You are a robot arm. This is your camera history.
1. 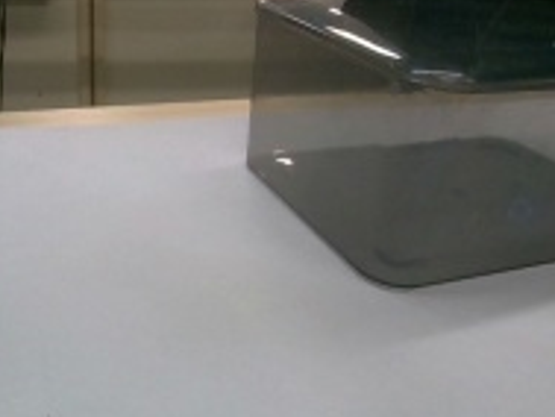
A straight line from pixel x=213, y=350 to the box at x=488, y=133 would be 14.4cm long.
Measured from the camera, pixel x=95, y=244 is 30.1cm away.
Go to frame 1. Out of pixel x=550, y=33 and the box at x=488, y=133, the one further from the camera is pixel x=550, y=33.
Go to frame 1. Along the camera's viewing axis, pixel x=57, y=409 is 20.6cm out.
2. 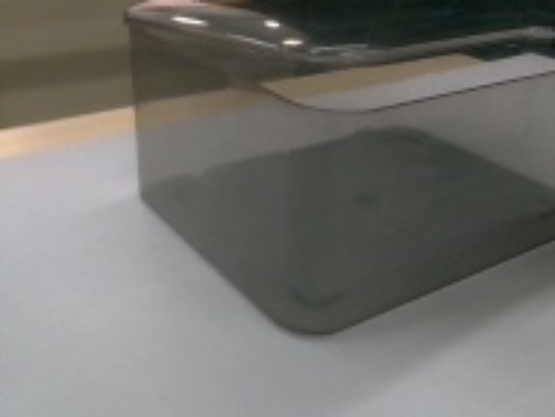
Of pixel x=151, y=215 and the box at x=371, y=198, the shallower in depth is the box at x=371, y=198.
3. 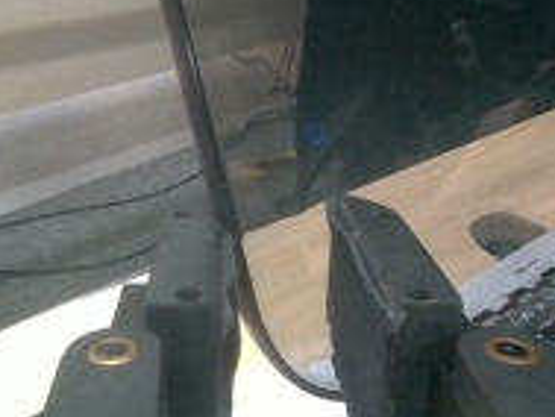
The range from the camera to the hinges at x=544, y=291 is 13.9cm.
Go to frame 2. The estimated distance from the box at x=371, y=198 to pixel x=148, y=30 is 13.6cm.
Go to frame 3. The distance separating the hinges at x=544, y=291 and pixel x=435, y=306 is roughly 7.3cm.
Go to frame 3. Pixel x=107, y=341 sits 7.2cm from the camera.
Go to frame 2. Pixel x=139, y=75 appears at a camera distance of 31.6cm.
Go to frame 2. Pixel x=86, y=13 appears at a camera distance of 151.3cm.
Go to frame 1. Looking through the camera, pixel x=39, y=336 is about 23.7cm away.
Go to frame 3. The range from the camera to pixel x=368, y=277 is 8.5cm.
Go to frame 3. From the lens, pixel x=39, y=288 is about 124.4cm away.
